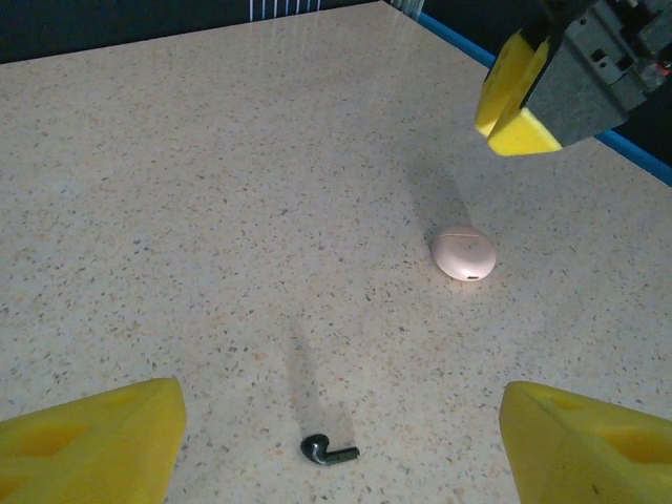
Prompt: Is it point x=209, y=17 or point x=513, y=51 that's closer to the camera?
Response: point x=513, y=51

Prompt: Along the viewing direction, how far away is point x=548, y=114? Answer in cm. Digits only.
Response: 22.6

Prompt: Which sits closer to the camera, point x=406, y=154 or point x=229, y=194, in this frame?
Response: point x=229, y=194

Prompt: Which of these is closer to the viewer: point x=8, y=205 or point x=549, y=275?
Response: point x=8, y=205

